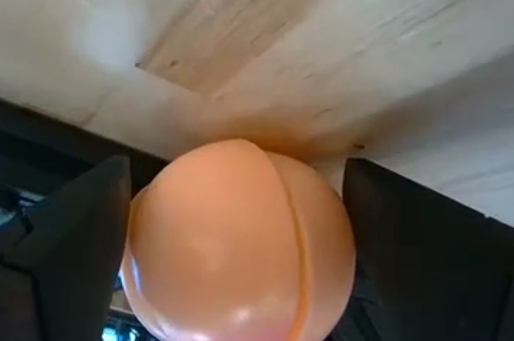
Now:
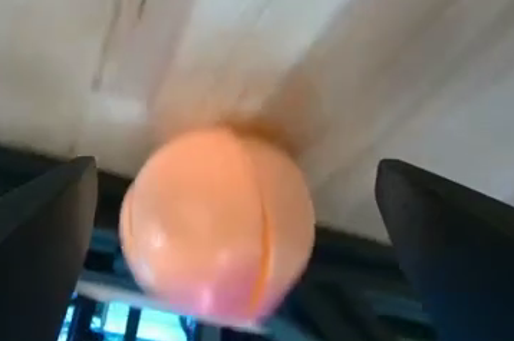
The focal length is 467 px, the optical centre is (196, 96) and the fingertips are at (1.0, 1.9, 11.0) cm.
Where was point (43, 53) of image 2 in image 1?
[78, 18]
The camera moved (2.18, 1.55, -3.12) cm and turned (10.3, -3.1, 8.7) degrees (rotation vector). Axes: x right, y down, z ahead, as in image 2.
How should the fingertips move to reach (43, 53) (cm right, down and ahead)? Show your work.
In image 1: (78, 18)
Lens distortion: small
With the camera's turn undone = (78, 18) rotated by (-10.3, 3.1, -8.7) degrees = (102, 119)
Shift in y = 119 − 53 = 66 px
Pixels from centre = 119 − 96 = 23 px
Depth = (focal length × move down − pixels from centre × move ahead) / shift = (467 × 1.55 − 23 × (-3.12)) / 66 = (723.85 − (-71.76)) / 66 = 795.61 / 66 = 12.1 cm
Right of the camera = (x − centre x) × depth / focal length = (43 − 196) × 12.1 / 467 = -4.0 cm
Down from the camera = (y − centre y) × depth / focal length = (53 − 96) × 12.1 / 467 = -1.1 cm
Offset = (right, down, depth) − fingertips = (-4.0, -1.1, 12.1) − (1.0, 1.9, 11.0) = (-5.0, -3.0, 1.1) cm
Would closing now pinch that exact spot? no
